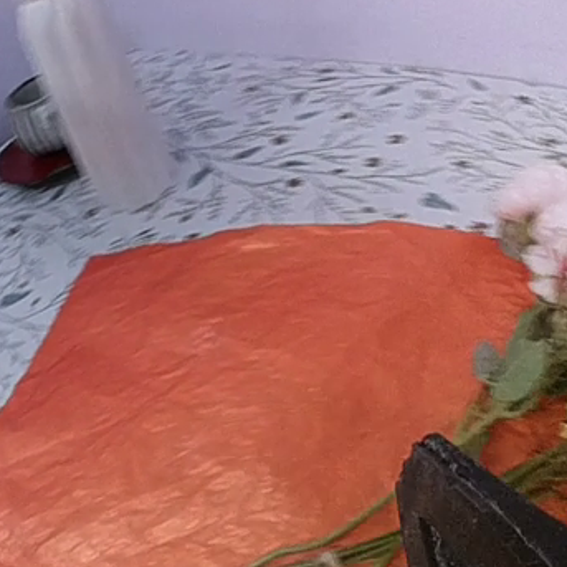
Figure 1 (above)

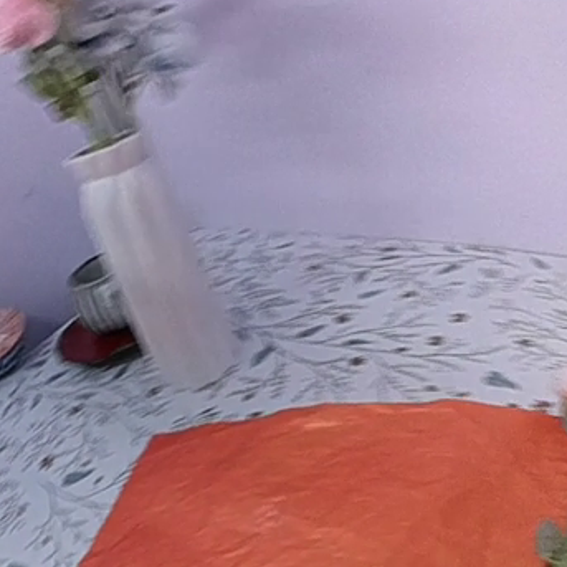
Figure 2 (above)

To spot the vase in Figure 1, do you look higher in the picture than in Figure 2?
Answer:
yes
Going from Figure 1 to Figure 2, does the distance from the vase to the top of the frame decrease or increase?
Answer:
increase
